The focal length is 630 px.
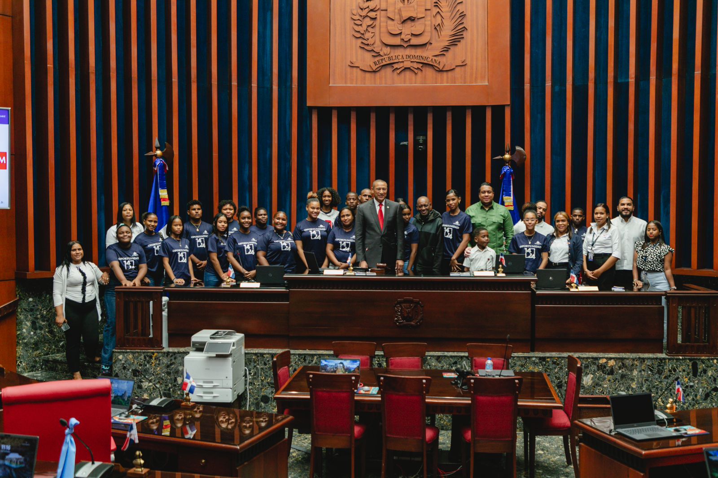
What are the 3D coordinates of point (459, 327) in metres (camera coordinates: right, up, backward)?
(0.91, -0.81, -5.78)

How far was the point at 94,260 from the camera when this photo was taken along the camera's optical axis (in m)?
7.74

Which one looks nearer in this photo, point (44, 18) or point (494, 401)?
point (494, 401)

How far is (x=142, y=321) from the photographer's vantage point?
596 centimetres

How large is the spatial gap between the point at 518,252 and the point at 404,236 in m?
1.21

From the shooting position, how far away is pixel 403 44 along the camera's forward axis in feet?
29.0

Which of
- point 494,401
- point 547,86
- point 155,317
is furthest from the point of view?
point 547,86

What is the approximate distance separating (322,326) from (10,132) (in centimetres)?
418

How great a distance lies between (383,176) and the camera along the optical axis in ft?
30.6

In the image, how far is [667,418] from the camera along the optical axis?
370cm

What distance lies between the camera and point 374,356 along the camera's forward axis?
5785mm

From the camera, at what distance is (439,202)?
922cm

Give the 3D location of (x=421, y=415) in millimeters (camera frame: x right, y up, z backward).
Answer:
(411, -1170, -4191)

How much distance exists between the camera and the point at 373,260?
21.0 ft

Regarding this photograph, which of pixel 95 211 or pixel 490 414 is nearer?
pixel 490 414

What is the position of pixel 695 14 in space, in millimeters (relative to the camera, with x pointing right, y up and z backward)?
(4162, 2776, -7840)

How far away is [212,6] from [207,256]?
3.81 metres

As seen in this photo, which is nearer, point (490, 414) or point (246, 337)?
point (490, 414)

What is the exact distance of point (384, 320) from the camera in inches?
229

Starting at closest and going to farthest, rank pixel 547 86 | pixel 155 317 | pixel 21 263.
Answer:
pixel 155 317 < pixel 21 263 < pixel 547 86

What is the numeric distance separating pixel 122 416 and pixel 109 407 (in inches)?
38.3

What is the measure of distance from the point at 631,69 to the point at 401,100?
9.96 ft

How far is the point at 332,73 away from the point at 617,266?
4.57 metres
